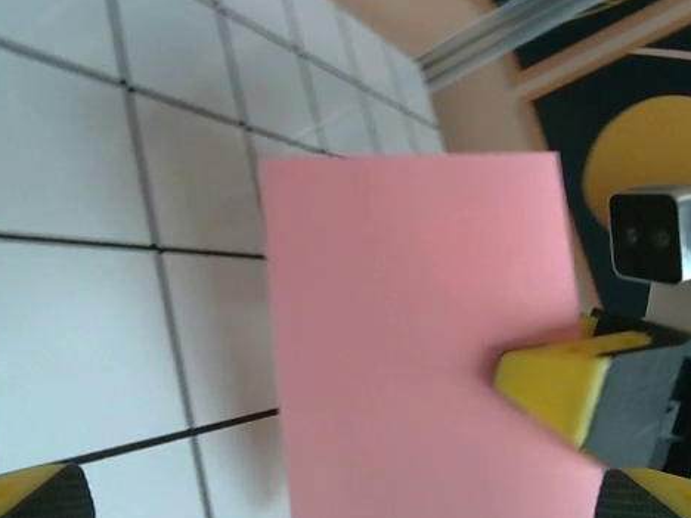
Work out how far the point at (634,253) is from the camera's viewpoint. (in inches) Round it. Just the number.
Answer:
10
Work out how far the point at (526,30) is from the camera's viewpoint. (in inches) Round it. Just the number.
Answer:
30
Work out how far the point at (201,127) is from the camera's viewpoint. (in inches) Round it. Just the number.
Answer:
15
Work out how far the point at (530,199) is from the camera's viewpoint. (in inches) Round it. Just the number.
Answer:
9
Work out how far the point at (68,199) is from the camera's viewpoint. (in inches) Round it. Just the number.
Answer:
11
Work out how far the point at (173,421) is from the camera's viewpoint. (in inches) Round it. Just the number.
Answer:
11
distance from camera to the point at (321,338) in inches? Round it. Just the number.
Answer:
10
